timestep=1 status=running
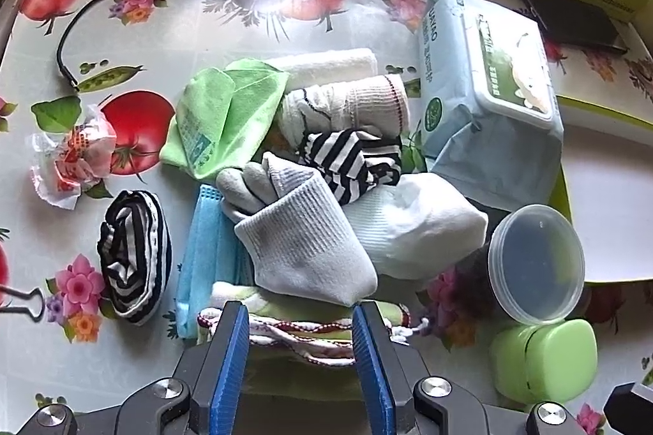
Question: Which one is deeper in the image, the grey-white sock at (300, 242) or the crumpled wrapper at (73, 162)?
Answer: the crumpled wrapper

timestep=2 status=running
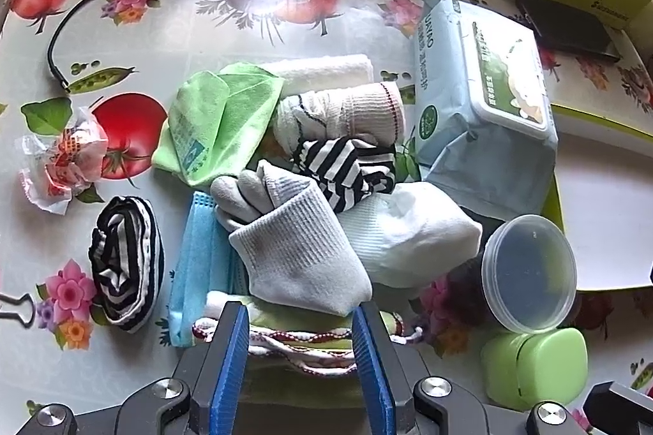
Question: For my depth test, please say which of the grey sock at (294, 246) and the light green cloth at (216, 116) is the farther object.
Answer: the light green cloth

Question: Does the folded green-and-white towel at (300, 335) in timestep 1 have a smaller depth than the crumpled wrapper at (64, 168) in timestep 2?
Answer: yes

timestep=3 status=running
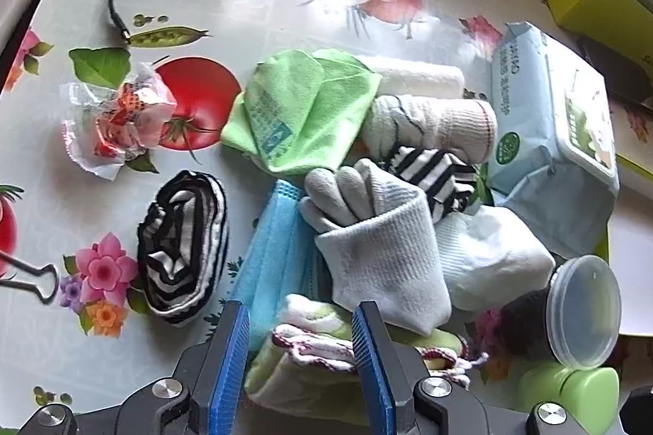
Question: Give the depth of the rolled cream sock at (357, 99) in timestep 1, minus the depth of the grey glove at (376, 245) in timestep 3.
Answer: 5.6 centimeters

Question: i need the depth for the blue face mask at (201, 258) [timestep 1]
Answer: 20.8 centimeters

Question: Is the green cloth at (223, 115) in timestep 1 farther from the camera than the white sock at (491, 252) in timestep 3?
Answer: yes

